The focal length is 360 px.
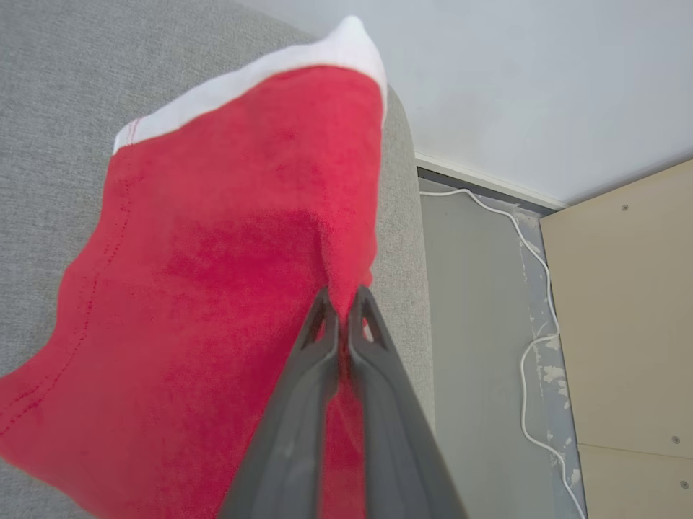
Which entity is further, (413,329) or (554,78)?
(554,78)

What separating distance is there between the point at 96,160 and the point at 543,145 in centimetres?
73.2

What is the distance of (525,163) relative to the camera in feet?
2.45

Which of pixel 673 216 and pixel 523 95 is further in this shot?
pixel 673 216

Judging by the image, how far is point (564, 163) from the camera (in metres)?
0.74

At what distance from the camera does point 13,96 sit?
0.19m

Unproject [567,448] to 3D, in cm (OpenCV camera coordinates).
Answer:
(50.7, 43.6, 78.8)

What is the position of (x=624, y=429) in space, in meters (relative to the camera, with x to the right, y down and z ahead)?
(0.592, 0.364, 0.724)

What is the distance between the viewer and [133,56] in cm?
22.9

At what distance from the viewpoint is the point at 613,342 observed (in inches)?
30.36

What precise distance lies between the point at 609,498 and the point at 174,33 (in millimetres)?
1085

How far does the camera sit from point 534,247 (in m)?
0.93

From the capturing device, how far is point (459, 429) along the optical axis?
671 mm

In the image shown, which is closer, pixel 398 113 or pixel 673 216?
pixel 398 113

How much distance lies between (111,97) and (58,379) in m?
0.16

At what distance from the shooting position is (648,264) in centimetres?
73.0

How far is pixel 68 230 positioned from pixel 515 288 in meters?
0.87
